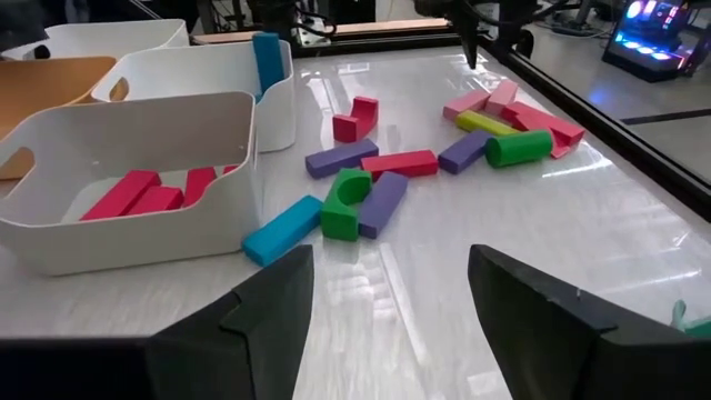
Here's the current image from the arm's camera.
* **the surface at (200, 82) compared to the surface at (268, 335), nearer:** the surface at (268, 335)
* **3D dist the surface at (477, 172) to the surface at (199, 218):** 27 centimeters
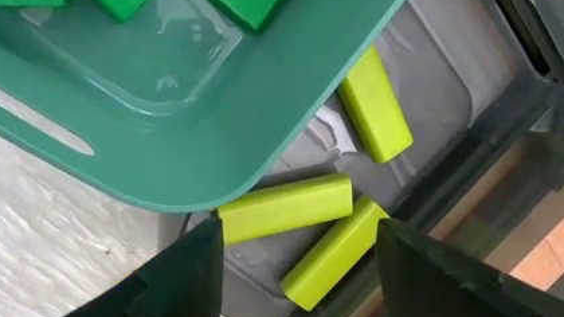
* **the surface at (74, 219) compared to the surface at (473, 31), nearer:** the surface at (74, 219)
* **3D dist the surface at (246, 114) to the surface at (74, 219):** 11 centimeters
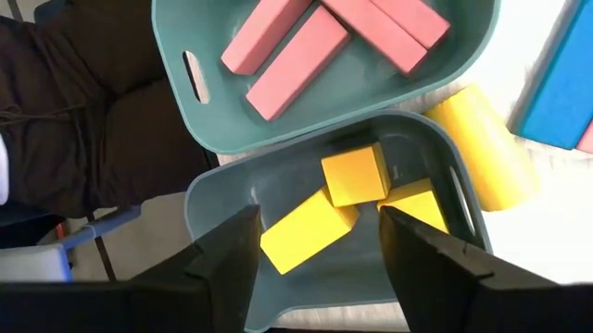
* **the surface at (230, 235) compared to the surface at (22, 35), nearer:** the surface at (230, 235)
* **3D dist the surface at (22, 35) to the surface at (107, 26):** 11 centimeters
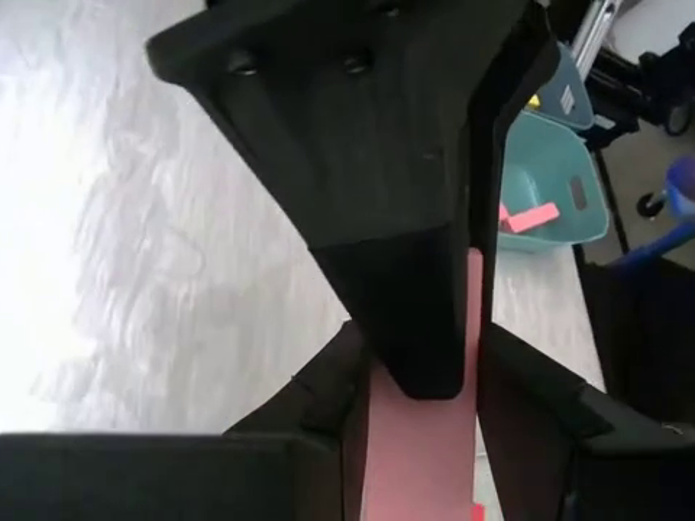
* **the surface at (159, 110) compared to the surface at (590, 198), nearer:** the surface at (159, 110)
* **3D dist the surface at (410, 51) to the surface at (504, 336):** 6 centimeters
